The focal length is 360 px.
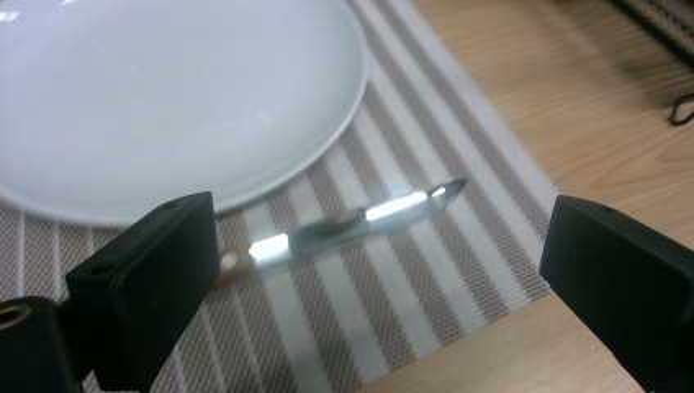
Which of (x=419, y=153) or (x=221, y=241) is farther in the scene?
(x=419, y=153)

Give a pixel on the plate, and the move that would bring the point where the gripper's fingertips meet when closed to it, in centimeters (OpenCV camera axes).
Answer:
(164, 99), offset (-10.6, -5.8, 7.3)

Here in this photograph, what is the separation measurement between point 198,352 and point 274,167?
0.080 metres

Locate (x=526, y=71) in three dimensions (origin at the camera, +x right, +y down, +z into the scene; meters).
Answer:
(0.115, -0.079, 0.224)

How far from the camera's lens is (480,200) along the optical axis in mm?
173

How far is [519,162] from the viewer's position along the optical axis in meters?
0.187

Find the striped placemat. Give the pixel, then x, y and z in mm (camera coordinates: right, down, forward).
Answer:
(426, 271), at (35, 32, 153)

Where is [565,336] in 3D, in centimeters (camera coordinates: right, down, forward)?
(9.0, 5.7, 14.3)

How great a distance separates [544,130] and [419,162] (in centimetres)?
8.0

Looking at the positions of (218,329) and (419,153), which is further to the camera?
(419,153)

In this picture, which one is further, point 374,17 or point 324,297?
point 374,17

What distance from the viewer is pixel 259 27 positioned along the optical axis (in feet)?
0.713

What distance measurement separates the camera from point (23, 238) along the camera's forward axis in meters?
0.146

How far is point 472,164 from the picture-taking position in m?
0.184

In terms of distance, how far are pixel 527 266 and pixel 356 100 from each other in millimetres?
111

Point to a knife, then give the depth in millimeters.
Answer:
(360, 221), 162 millimeters

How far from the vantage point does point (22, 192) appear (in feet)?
0.458

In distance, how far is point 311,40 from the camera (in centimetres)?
21.2

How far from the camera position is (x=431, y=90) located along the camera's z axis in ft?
0.683

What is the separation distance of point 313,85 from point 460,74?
0.092 metres
